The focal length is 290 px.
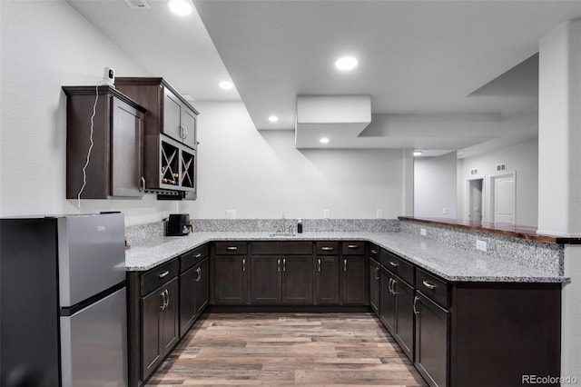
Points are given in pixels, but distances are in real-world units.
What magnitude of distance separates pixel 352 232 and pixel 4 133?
3582mm

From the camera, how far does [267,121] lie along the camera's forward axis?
362 centimetres

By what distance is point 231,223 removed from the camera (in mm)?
4047

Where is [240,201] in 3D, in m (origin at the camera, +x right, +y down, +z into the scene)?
(-0.71, 0.11, 4.09)

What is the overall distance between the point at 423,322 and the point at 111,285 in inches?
83.1

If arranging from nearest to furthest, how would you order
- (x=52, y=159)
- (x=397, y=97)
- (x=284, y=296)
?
(x=52, y=159), (x=397, y=97), (x=284, y=296)

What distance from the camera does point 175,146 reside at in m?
2.90

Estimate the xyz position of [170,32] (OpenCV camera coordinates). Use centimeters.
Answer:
(-101, -136, 243)

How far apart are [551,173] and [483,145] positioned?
4786mm

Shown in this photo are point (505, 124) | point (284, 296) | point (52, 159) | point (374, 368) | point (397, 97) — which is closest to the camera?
point (52, 159)

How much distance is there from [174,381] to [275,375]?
2.52 feet

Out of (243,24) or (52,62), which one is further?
(52,62)

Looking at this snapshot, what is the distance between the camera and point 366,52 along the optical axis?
6.47 feet

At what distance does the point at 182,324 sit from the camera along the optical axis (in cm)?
266

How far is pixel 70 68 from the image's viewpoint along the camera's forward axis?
2.18 m

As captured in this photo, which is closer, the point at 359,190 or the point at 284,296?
the point at 284,296

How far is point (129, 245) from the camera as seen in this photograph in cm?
270

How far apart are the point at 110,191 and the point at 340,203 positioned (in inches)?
113

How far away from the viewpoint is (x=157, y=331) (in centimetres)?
221

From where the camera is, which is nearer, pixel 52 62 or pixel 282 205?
pixel 52 62

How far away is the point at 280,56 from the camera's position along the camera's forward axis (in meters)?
2.01

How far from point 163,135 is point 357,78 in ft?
5.87

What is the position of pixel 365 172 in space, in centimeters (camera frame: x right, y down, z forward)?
(108, -31, 415)
